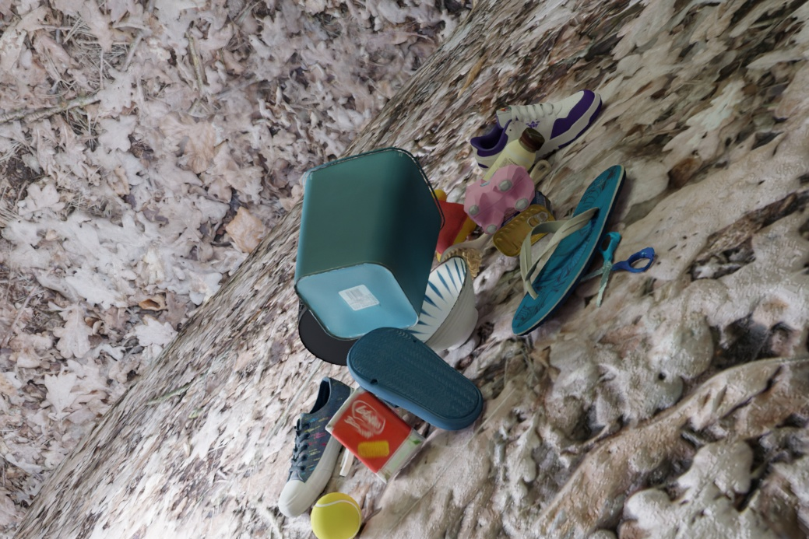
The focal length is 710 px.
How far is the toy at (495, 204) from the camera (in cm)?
109.8
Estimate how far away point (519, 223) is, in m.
1.076
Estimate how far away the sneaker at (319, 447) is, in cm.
112.5
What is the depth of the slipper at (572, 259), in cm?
95.1
